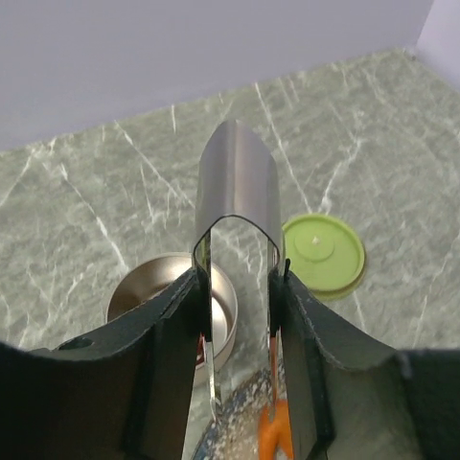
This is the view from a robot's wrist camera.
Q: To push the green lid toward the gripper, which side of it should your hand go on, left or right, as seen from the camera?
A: Right
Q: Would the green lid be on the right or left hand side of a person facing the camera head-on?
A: Left
